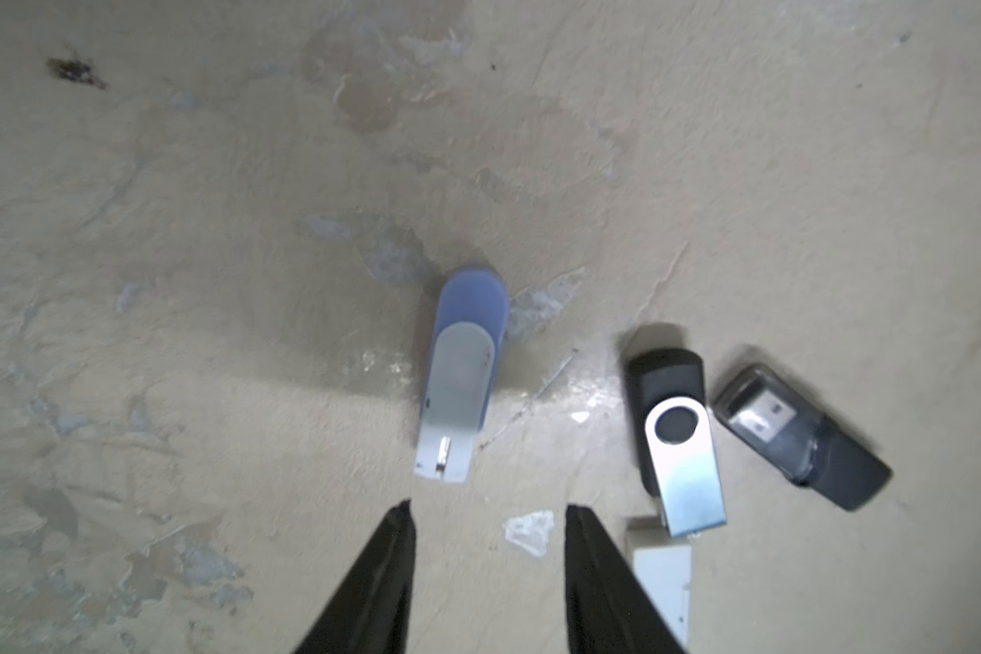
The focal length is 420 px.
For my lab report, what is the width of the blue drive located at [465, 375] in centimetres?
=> 1.7
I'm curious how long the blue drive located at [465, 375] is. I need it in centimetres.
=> 6.1
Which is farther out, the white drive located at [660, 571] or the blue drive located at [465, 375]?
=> white drive
